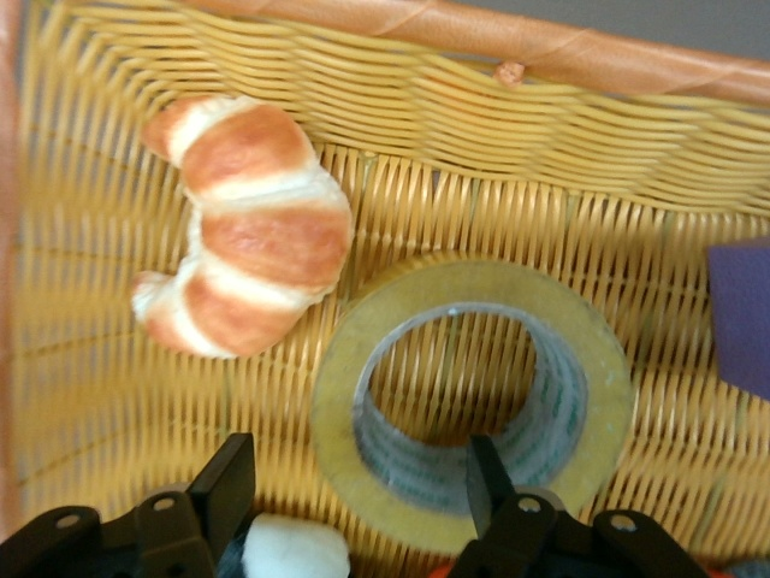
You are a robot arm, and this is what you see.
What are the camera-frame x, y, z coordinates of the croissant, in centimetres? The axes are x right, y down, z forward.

-3.9, -2.4, 15.5

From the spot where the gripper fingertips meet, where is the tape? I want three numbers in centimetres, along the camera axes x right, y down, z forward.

1.6, 1.1, 1.8

